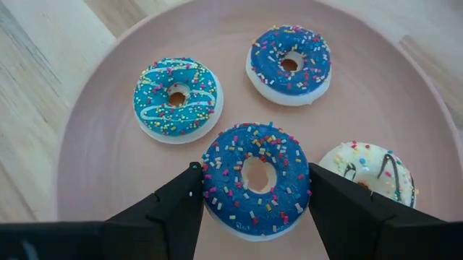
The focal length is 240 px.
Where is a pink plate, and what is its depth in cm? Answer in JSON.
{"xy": [95, 145], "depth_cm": 11.2}
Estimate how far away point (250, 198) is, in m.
0.089
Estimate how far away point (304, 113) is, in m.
0.131
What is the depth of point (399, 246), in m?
0.053
